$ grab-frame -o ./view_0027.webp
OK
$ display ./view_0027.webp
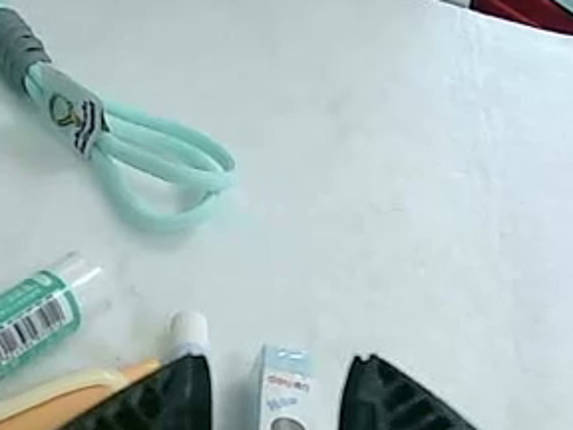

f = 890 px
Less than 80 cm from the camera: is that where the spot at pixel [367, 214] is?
yep
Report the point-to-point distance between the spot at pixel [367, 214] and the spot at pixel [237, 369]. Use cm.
9.1
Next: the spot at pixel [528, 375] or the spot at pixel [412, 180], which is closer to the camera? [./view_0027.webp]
spot at pixel [528, 375]
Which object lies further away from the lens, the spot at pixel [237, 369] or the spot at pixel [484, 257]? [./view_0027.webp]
spot at pixel [484, 257]
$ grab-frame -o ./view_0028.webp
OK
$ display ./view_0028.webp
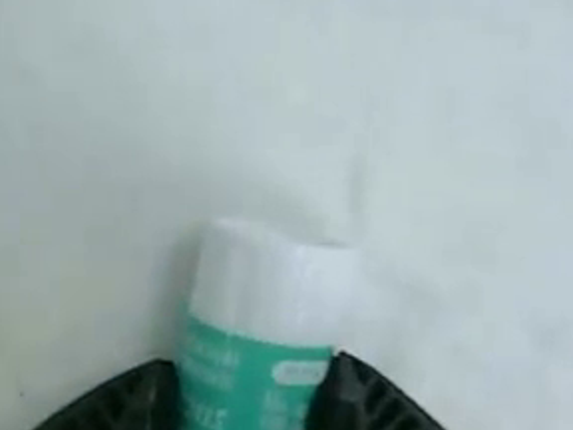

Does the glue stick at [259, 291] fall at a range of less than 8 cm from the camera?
nope
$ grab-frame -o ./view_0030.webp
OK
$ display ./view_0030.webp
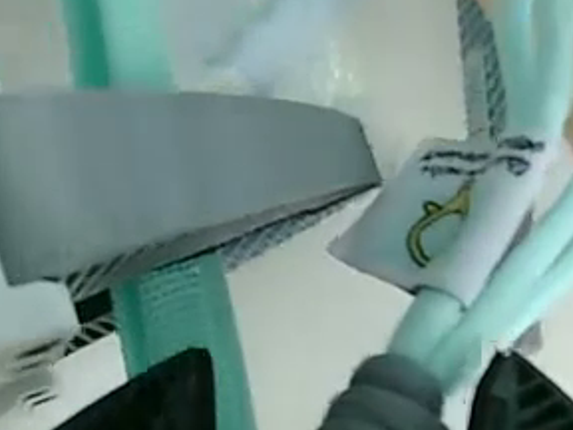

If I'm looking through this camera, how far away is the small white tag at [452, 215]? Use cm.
14.9
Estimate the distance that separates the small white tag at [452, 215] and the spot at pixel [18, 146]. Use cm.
7.4
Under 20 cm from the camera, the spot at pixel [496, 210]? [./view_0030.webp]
yep
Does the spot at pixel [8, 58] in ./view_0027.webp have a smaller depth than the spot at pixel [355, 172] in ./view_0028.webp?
nope
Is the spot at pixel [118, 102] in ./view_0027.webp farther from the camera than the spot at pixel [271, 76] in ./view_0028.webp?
yep
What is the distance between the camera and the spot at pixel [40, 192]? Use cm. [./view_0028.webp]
14.2
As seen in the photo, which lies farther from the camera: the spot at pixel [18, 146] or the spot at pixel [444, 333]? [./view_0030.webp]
spot at pixel [444, 333]
